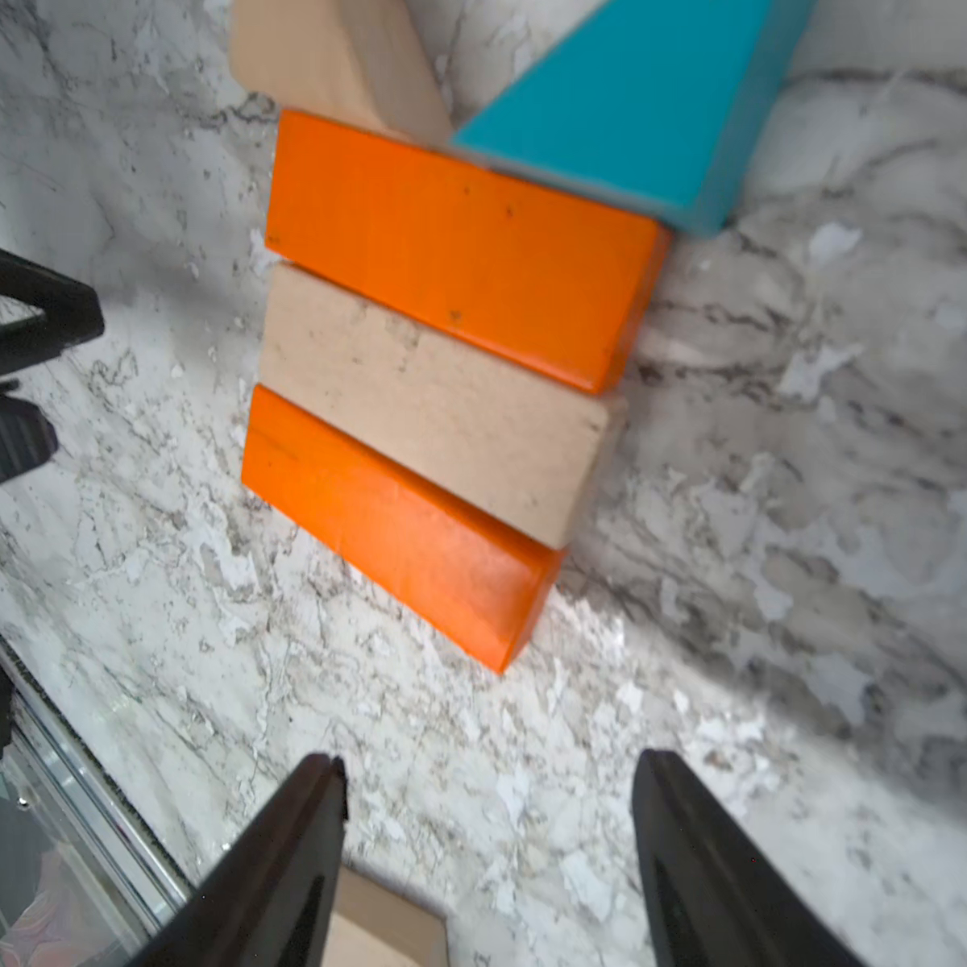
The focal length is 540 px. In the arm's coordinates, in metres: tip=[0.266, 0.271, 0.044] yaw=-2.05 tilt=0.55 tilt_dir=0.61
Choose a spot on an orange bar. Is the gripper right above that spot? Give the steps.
Orange bar: at (457, 566)
Where the gripper would land: (556, 676)
Error right in the picture: about -0.019 m
Error up in the picture: about 0.026 m
Picture right, in the arm's axes = (cos(yaw), sin(yaw)) = (cos(-2.05), sin(-2.05)) = (-0.461, -0.887)
Picture up, in the arm's axes = (-sin(yaw), cos(yaw)) = (0.887, -0.461)
Move = error right * picture right + error up * picture up = -0.019 * (-0.461, -0.887) + 0.026 * (0.887, -0.461) = (0.032, 0.005) m
Target = tip + move = (0.266, 0.271) + (0.032, 0.005) = (0.298, 0.276) m
Length of the move = sqrt(0.032^2 + 0.005^2) = 0.032 m
Lined up (within 0.02 m)? 0.032 >= 0.02, so no
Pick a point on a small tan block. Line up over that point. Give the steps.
Small tan block: at (387, 931)
Where the gripper would land: (556, 676)
Error right in the picture: about -0.048 m
Error up in the picture: about -0.092 m
Picture right, in the arm's axes = (cos(yaw), sin(yaw)) = (cos(-2.05), sin(-2.05)) = (-0.461, -0.887)
Picture up, in the arm's axes = (-sin(yaw), cos(yaw)) = (0.887, -0.461)
Move = error right * picture right + error up * picture up = -0.048 * (-0.461, -0.887) + (-0.092) * (0.887, -0.461) = (-0.059, 0.085) m
Target = tip + move = (0.266, 0.271) + (-0.059, 0.085) = (0.207, 0.356) m
Length of the move = sqrt((-0.059)^2 + 0.085^2) = 0.103 m
Lined up before the move (within 0.02 m)? 0.103 >= 0.02, so no
